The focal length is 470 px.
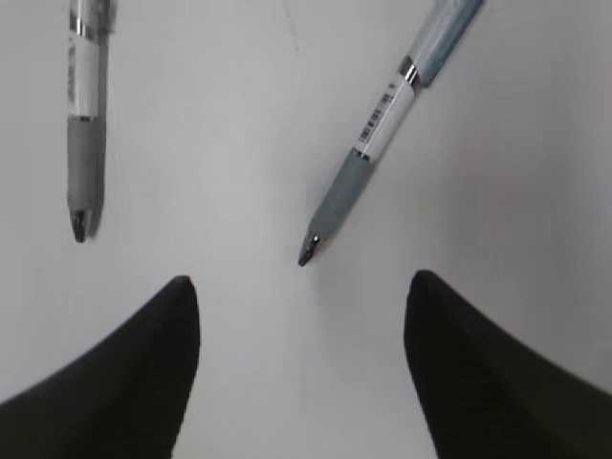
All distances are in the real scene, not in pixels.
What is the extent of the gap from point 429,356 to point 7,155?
19.8 cm

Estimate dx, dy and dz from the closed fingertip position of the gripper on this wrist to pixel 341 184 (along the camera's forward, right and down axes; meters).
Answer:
(0.070, 0.015, -0.037)

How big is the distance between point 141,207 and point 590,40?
0.195 m

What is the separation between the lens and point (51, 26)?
0.195 m

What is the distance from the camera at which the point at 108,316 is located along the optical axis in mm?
222

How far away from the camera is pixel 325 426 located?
0.226 meters

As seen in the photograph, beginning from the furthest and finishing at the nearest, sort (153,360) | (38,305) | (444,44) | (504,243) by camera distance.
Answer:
(38,305) > (504,243) > (444,44) > (153,360)

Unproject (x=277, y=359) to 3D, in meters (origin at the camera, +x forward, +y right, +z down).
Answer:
(0.220, -0.014, 0.069)

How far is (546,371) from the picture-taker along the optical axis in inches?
3.00

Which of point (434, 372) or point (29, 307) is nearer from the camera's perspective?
point (434, 372)

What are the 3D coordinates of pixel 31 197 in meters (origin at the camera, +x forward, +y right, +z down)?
(0.211, -0.124, -0.006)

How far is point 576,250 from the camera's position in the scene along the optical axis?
198 mm

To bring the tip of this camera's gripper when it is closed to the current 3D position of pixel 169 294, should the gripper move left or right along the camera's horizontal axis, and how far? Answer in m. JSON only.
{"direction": "left", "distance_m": 0.030}

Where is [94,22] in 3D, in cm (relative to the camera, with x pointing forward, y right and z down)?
(18.7, -8.4, -7.5)

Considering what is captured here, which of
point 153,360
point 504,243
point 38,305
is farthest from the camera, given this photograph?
point 38,305

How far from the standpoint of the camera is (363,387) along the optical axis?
0.219 metres

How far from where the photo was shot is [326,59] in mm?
189

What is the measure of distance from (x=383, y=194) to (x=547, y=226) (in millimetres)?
69

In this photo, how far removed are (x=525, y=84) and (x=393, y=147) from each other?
5.6 cm

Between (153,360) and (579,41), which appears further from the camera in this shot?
(579,41)

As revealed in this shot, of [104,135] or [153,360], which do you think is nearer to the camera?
[153,360]

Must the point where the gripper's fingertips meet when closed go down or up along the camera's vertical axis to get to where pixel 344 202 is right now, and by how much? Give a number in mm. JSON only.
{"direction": "up", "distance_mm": 29}

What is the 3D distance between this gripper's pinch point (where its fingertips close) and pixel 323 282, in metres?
0.089

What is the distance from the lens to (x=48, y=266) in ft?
0.716

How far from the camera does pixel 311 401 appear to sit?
22.3 centimetres

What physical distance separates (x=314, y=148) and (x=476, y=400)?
13.4 cm

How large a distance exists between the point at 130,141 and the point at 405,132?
0.117m
